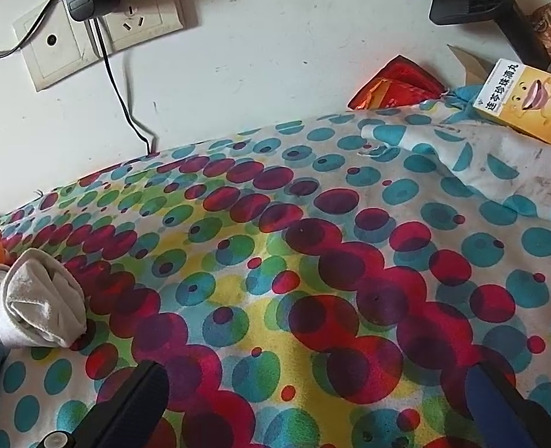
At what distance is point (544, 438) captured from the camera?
0.174 ft

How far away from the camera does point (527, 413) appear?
6.3 centimetres

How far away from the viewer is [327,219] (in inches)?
8.56

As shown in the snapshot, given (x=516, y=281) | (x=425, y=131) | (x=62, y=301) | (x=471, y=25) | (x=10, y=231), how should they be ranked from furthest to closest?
(x=10, y=231) → (x=471, y=25) → (x=425, y=131) → (x=62, y=301) → (x=516, y=281)

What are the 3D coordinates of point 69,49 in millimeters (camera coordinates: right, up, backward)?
(-203, 173, -279)

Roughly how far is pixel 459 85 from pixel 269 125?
204 millimetres

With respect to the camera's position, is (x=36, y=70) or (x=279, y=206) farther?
(x=36, y=70)

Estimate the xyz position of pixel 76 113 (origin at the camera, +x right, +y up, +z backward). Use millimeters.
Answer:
(-213, 120, -329)

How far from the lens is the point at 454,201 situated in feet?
0.674

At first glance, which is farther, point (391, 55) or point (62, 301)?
point (391, 55)

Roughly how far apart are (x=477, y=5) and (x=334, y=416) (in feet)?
0.992

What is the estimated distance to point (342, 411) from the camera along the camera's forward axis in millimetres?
124

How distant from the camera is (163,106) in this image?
0.335 m

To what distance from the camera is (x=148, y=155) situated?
0.364 m

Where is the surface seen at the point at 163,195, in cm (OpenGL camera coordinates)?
(-9.4, 2.5, -29.2)

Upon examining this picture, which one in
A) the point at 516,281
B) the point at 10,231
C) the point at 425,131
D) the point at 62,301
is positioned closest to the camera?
the point at 516,281

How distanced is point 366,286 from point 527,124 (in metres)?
0.164

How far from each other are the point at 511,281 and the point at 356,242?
0.088 meters

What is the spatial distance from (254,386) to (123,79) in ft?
1.007

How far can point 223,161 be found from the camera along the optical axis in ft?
1.021

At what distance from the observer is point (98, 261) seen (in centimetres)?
24.7

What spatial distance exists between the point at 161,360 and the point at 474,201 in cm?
20.5

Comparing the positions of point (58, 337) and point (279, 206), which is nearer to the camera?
point (58, 337)
